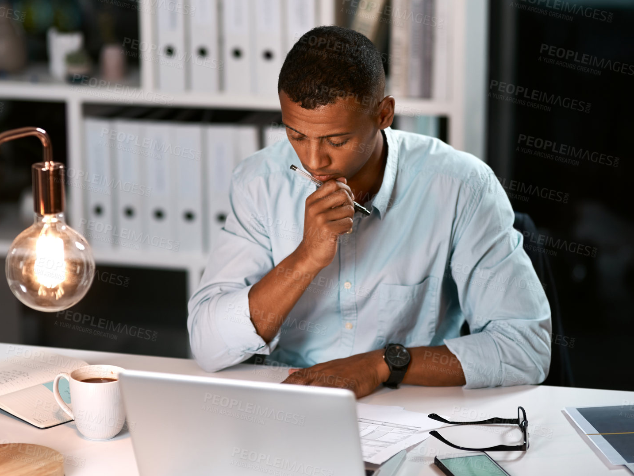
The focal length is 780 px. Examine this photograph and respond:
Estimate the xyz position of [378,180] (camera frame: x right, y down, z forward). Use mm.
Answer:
(122, -115, 1563)

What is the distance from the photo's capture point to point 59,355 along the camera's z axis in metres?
1.45

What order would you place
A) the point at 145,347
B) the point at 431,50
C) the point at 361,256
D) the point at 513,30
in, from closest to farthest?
the point at 361,256 → the point at 431,50 → the point at 513,30 → the point at 145,347

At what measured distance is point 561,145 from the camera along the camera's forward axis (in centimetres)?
255

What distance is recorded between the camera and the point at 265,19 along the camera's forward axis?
2.15m

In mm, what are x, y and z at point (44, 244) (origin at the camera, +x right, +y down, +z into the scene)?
(-367, 8, 1040)

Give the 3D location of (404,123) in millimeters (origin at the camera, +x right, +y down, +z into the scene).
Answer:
(249, -326, 2218)

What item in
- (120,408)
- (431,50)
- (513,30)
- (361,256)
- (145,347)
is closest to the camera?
(120,408)

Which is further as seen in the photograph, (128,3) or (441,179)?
(128,3)

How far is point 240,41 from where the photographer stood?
86.1 inches

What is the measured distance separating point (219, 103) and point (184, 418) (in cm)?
142

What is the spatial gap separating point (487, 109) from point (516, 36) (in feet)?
0.79

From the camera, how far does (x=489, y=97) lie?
2.52 m

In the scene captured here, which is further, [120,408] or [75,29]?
[75,29]

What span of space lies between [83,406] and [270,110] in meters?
1.44

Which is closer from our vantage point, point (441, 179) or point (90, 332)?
point (441, 179)

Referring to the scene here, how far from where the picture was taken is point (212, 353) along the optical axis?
141 centimetres

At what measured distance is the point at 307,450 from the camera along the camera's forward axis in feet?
3.11

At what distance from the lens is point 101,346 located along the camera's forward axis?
9.62 feet

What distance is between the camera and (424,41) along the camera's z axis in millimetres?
2090

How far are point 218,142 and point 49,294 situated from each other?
124cm

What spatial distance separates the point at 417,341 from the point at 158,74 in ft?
3.84

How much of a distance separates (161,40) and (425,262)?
1141 mm
